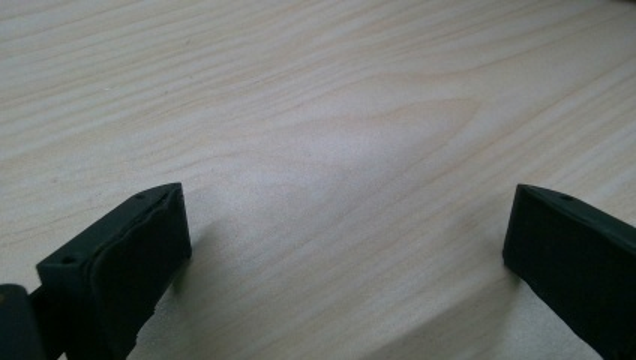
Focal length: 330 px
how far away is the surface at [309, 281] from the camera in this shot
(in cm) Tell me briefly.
Looks like 9.4 cm.

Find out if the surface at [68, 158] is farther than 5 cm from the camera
Yep.

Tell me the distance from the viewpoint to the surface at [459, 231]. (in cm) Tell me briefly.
Roughly 10.0 cm.

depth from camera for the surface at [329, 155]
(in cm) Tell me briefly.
Around 11.2 cm.

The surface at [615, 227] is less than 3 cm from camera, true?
Nope.

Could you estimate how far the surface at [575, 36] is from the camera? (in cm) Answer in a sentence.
The surface at [575, 36] sits about 13.6 cm away.

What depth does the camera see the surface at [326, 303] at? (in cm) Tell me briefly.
9.1 cm from the camera.

